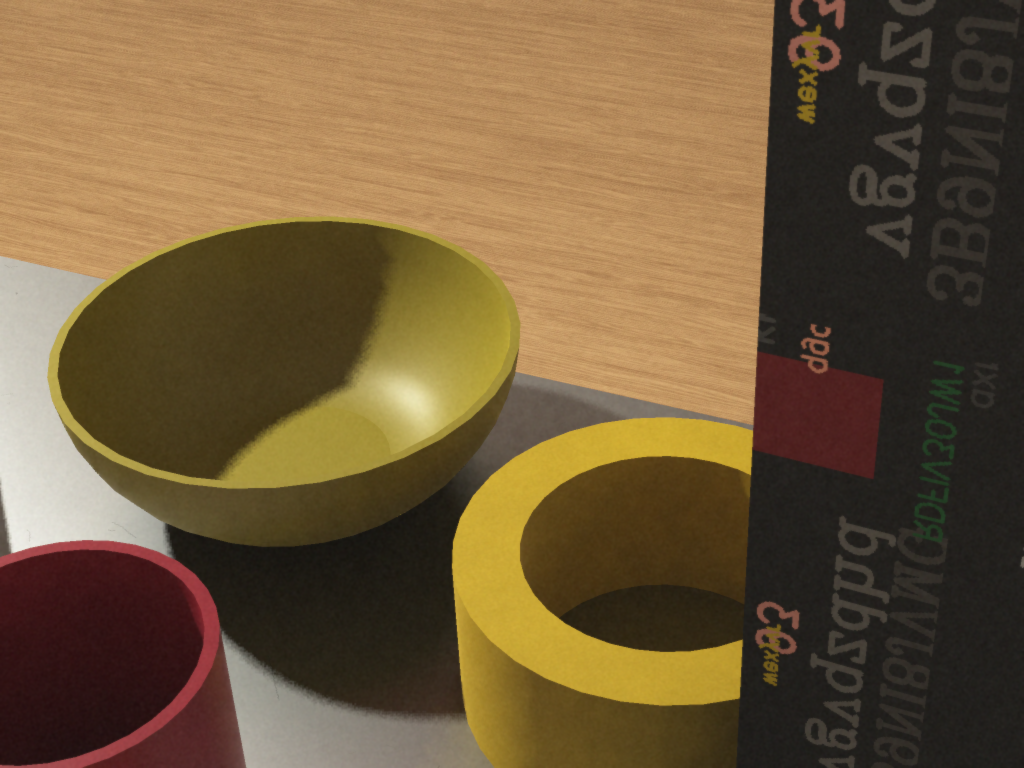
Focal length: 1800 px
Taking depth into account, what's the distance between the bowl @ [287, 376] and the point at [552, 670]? around 204 mm
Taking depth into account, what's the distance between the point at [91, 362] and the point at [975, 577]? around 329 mm
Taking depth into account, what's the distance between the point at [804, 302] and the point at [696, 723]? around 156 mm
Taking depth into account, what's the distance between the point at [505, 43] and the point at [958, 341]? around 2682 mm
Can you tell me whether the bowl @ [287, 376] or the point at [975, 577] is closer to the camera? the point at [975, 577]
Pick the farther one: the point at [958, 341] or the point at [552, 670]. the point at [552, 670]
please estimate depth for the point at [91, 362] around 565 mm
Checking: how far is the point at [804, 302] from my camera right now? around 302 mm
